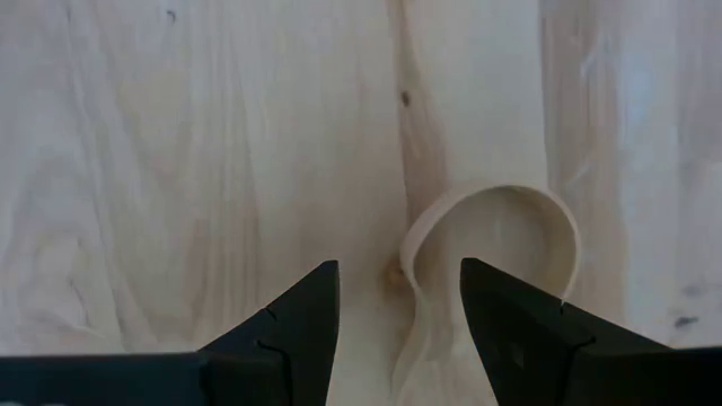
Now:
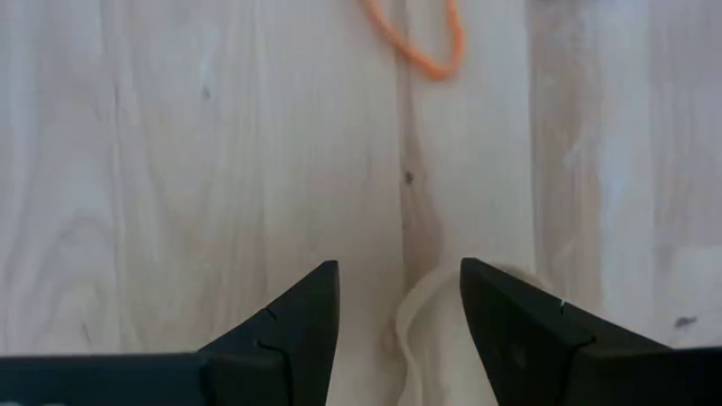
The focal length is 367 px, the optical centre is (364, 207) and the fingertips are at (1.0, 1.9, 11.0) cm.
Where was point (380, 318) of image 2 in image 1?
[382, 254]
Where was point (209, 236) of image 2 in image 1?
[192, 179]
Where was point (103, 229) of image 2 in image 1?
[77, 175]
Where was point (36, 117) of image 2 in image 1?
out of view
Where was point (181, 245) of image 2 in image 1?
[163, 190]
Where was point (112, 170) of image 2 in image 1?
[78, 109]
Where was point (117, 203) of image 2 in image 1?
[89, 146]
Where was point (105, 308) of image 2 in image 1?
[91, 262]
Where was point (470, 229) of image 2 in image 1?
[477, 153]
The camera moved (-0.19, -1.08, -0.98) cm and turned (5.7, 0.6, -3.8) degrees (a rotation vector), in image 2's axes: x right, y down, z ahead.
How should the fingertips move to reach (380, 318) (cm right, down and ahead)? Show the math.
In image 1: (382, 254)
Lens distortion: small
Without the rotation = (382, 254) rotated by (-5.7, -0.6, 3.8) degrees = (374, 293)
Disparity in y = 293 - 318 = -25 px
Pixels from centre = 293 - 207 = 86 px
Depth = (focal length × move down - pixels from centre × move ahead) / disparity = (367 × (-1.08) - 86 × (-0.98)) / (-25) = (-396.36 - (-84.28)) / (-25) = -312.08 / (-25) = 12.5 cm
Right of the camera = (x - centre x) × depth / focal length = (380 - 364) × 12.5 / 367 = 0.5 cm
Down from the camera = (y - centre y) × depth / focal length = (318 - 207) × 12.5 / 367 = 3.8 cm
From the fingertips = (right, down, depth) - fingertips = (0.5, 3.8, 12.5) - (1.0, 1.9, 11.0) = (-0.5, 1.9, 1.5) cm
Is that point where the fingertips would close? no
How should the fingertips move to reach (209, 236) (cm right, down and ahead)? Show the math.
In image 1: (192, 179)
Lens distortion: small
Without the rotation = (192, 179) rotated by (-5.7, -0.6, 3.8) degrees = (189, 204)
Disparity in y = 204 - 236 = -32 px
Pixels from centre = 204 - 207 = -3 px
Depth = (focal length × move down - pixels from centre × move ahead) / disparity = (367 × (-1.08) - (-3) × (-0.98)) / (-32) = (-396.36 - 2.94) / (-32) = -399.3 / (-32) = 12.5 cm
Right of the camera = (x - centre x) × depth / focal length = (209 - 364) × 12.5 / 367 = -5.3 cm
Down from the camera = (y - centre y) × depth / focal length = (236 - 207) × 12.5 / 367 = 1.0 cm
From the fingertips = (right, down, depth) - fingertips = (-5.3, 1.0, 12.5) - (1.0, 1.9, 11.0) = (-6.3, -0.9, 1.5) cm
Is that point where the fingertips would close? no
